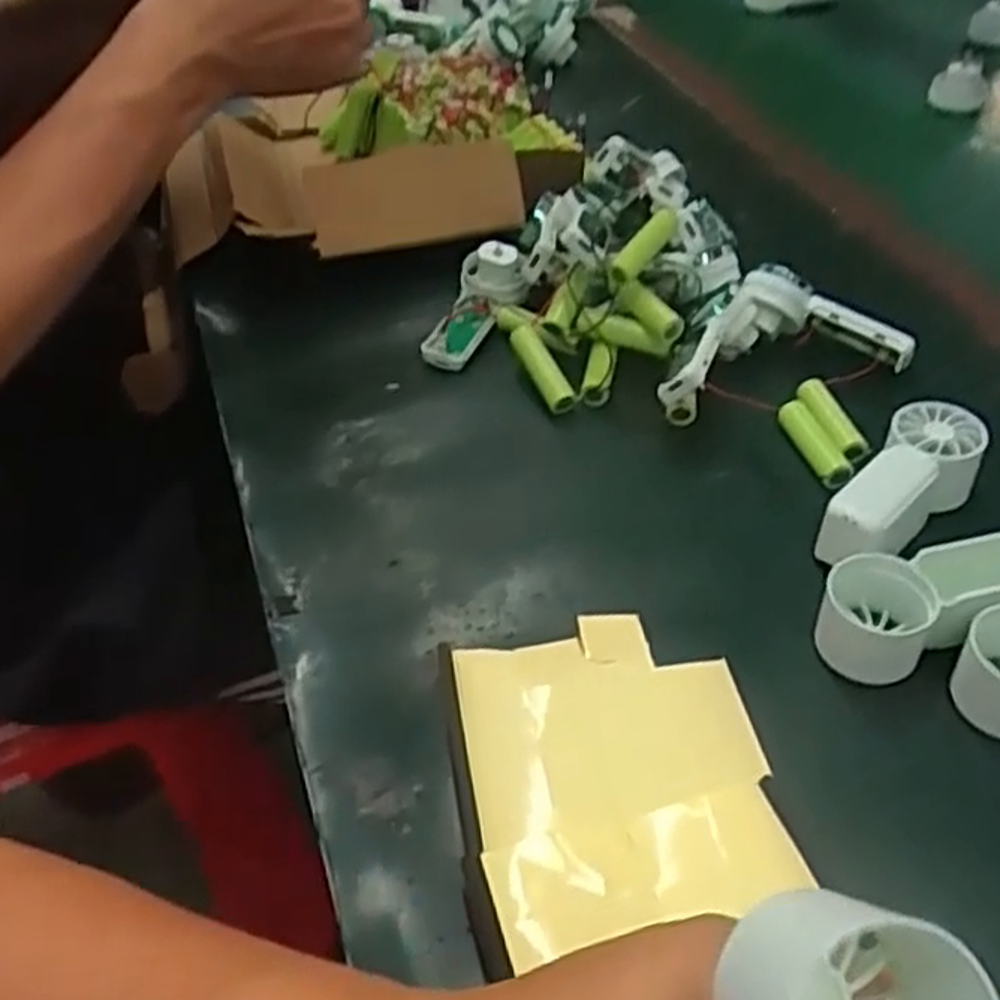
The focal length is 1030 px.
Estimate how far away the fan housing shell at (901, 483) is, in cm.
43.8
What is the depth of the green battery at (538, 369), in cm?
51.8
